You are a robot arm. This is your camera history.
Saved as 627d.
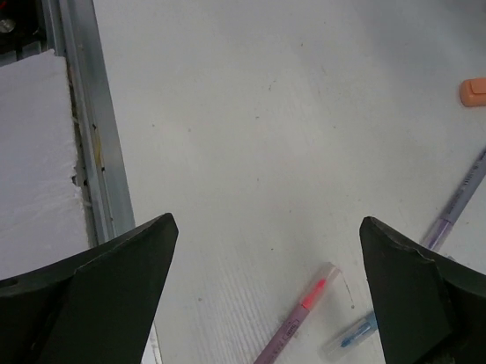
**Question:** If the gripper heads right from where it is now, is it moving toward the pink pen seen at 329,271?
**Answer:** Yes

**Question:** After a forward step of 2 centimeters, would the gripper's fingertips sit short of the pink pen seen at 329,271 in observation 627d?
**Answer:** Yes

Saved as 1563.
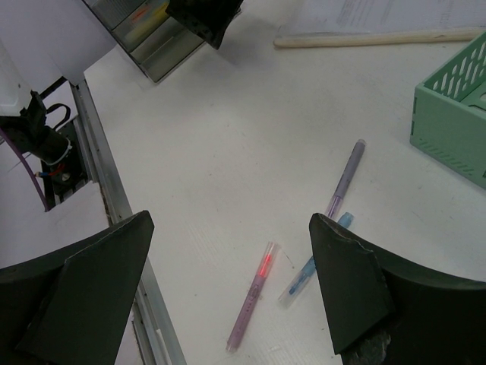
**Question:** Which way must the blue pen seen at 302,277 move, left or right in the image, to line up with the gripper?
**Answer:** Left

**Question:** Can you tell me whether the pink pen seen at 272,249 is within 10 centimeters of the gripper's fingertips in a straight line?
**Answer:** No

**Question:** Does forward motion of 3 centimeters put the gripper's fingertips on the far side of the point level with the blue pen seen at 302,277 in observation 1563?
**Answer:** No

